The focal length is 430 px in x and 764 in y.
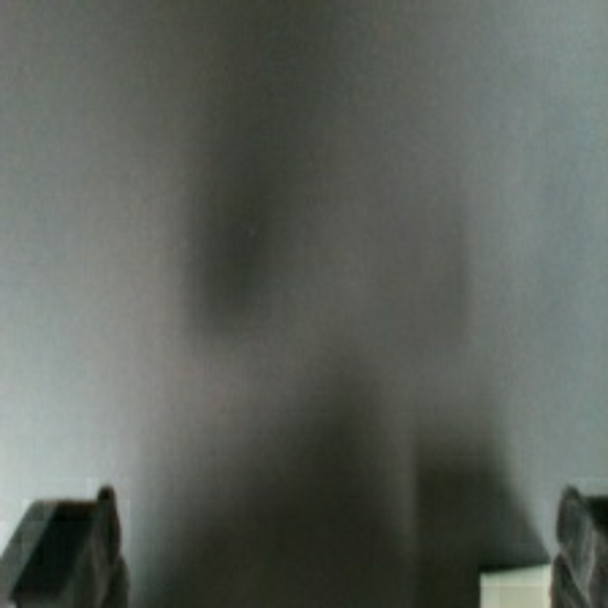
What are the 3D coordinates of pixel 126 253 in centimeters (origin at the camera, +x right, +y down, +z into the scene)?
(-4.2, -0.6, 10.0)

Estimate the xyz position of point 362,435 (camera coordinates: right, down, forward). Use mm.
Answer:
(14, 20, 109)

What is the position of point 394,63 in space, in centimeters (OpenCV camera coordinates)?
(1.9, -2.9, 9.5)

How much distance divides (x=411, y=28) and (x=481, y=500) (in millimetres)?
70

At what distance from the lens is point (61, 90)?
9.4 centimetres

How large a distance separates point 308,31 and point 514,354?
2.63 inches

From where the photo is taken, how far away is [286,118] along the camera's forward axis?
9.6cm

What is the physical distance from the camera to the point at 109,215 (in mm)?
98

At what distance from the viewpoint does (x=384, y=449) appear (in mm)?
110

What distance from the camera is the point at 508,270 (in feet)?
0.341

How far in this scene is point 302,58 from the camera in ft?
0.310

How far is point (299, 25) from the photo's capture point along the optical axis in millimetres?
93

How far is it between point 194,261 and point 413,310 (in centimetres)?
5.3

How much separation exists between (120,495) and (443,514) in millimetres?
83

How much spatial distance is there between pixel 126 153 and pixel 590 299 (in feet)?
0.367

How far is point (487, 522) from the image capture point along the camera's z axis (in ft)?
0.374

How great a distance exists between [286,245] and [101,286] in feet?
0.143

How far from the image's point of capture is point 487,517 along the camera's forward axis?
11.4 centimetres
